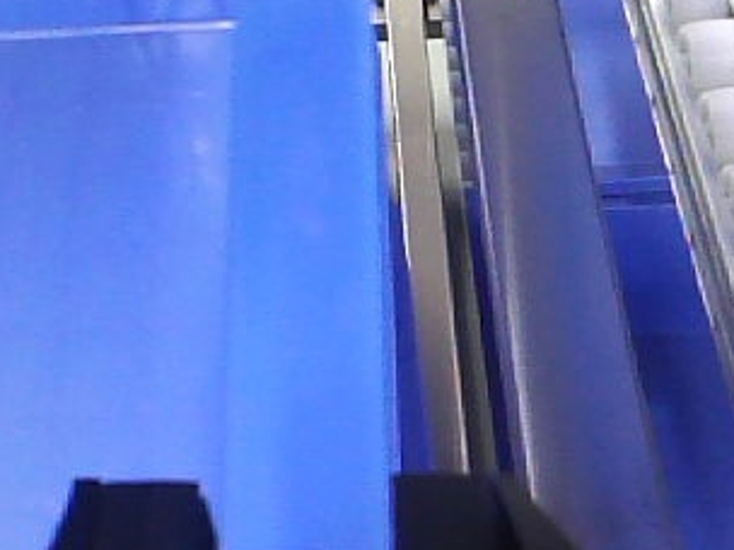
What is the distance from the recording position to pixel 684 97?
48.0 cm

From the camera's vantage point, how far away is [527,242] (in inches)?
14.22

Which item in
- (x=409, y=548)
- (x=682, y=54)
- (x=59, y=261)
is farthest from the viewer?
(x=682, y=54)

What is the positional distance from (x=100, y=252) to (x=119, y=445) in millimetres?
52

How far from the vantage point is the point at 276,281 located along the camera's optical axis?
116 mm

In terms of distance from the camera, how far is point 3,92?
0.954ft

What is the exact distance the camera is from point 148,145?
0.985 feet

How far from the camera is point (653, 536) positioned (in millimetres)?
307

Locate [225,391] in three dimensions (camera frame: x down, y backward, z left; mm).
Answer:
(11, -112, 13)

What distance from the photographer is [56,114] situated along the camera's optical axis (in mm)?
290

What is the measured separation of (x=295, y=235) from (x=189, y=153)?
0.207 metres

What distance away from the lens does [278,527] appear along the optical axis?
0.331ft

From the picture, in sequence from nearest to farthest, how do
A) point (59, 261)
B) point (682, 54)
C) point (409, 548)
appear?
1. point (409, 548)
2. point (59, 261)
3. point (682, 54)

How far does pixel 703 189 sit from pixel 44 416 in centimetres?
27.9

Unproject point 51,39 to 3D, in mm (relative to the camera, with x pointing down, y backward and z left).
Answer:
(-60, -299, 80)

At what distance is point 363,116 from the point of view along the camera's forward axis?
0.125m

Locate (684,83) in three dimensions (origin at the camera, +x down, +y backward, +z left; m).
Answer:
(-0.076, -0.484, -0.125)

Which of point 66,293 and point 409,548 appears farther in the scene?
point 66,293

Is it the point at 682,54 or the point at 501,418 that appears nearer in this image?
the point at 501,418

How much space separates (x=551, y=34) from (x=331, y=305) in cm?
31.1
